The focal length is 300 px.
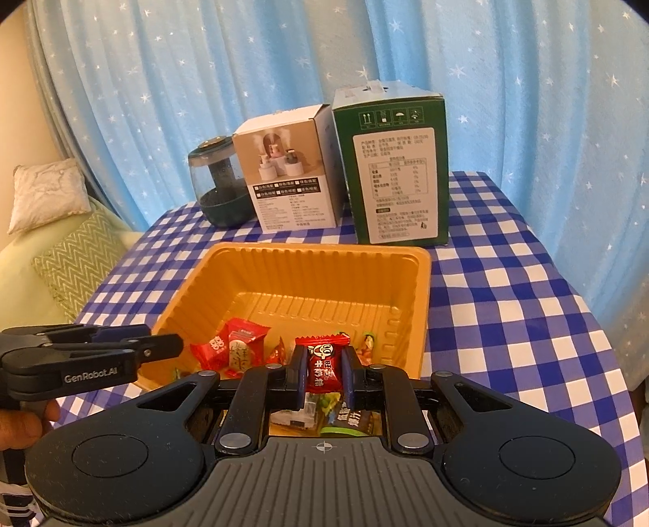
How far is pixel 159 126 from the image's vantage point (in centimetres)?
79.2

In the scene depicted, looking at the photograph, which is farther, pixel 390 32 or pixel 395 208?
pixel 390 32

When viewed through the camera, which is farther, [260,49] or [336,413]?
[260,49]

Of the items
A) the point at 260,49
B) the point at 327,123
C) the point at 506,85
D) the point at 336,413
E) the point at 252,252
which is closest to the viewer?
the point at 336,413

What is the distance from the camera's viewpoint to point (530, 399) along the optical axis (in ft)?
0.711

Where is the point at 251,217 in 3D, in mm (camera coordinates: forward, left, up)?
(563, 139, 120)

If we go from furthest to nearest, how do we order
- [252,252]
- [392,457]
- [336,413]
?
[252,252]
[336,413]
[392,457]

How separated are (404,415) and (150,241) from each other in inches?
27.30

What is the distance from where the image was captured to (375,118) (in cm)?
29.3

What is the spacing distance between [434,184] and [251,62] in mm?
564

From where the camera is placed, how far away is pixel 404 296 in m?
0.311

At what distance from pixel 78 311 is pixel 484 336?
1.326 meters

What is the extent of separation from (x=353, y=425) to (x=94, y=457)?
0.217 m

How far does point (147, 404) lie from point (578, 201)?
0.811 metres

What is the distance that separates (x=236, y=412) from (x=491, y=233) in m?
0.437

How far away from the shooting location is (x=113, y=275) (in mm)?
533

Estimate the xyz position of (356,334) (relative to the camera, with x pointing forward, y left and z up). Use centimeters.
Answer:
(31.8, -3.5, -5.7)

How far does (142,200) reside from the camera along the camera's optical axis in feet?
3.666

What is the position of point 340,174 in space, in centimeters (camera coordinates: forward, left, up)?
(47.5, -2.7, 17.3)

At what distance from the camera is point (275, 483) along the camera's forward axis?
4.5 centimetres

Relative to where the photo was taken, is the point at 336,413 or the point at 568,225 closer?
the point at 336,413

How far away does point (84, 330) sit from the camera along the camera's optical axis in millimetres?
192

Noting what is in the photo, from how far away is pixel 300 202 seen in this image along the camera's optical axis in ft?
1.529
